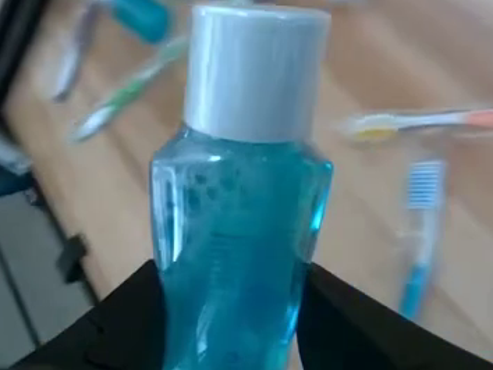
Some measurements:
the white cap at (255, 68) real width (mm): 23
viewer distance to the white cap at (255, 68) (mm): 74
